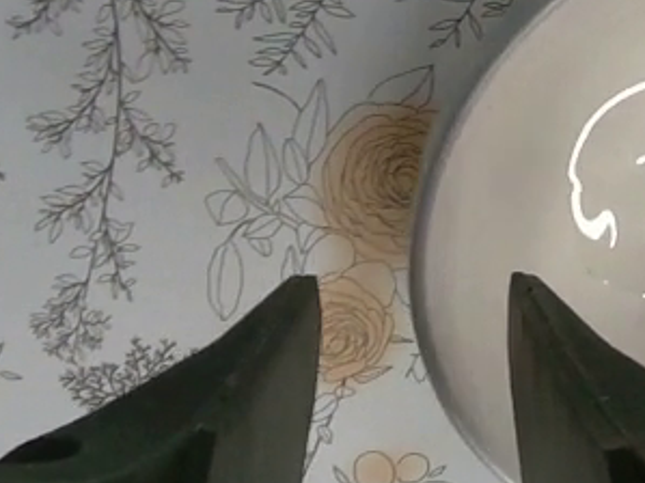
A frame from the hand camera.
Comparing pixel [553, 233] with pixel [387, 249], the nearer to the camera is pixel [553, 233].
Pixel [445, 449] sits 226 mm from the camera.
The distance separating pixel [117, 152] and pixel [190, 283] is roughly 36 mm.
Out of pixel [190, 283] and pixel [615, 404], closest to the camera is pixel [615, 404].
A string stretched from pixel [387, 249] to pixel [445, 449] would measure 60 mm.
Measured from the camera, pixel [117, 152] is 198 mm away.
